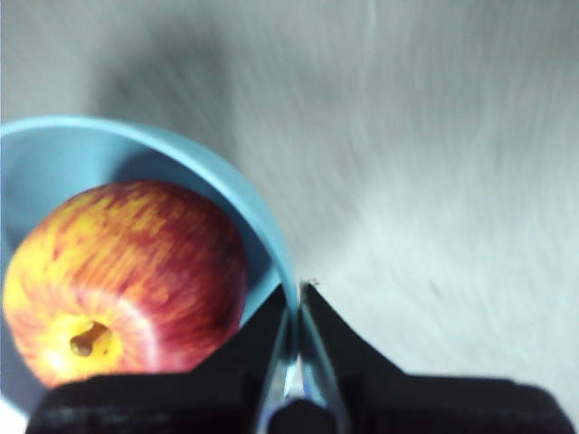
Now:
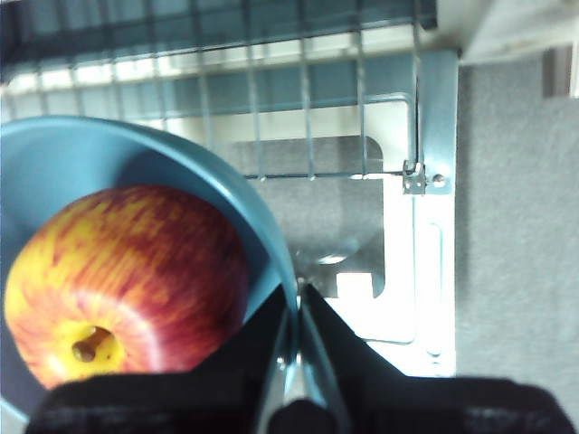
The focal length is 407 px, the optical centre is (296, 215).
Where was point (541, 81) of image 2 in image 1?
out of view
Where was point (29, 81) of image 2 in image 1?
out of view
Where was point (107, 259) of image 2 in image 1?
moved
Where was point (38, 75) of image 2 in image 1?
out of view
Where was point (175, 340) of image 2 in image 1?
moved
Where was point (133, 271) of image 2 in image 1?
moved
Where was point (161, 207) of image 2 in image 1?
moved
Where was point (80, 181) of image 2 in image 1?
moved
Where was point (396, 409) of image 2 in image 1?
on the gripper
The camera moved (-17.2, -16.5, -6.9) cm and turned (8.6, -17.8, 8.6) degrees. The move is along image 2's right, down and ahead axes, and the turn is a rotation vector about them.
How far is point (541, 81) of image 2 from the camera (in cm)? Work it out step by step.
Match in image 1: out of view, so can't triangulate
Estimated depth ≈ 20.6 cm
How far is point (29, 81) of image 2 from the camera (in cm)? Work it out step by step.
Match in image 1: out of view, so can't triangulate
Estimated depth ≈ 25.0 cm
